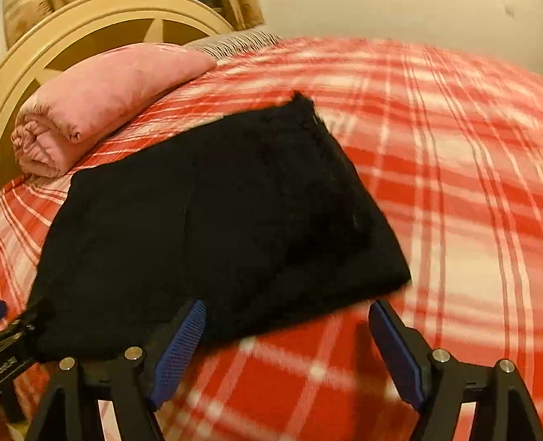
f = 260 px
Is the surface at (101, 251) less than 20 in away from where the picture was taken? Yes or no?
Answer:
Yes
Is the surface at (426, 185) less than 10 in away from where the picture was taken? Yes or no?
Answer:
Yes
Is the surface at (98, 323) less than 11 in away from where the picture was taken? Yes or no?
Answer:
Yes
